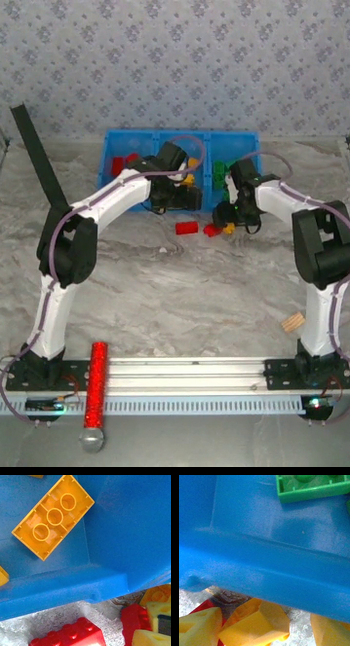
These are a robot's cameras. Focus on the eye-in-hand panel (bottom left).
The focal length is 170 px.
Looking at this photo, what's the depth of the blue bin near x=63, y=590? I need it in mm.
105
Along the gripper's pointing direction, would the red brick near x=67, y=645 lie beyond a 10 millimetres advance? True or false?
true
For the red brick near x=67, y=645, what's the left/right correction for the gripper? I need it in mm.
right: 4
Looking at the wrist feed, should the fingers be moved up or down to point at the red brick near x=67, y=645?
down
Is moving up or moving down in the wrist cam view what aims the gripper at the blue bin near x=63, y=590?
up
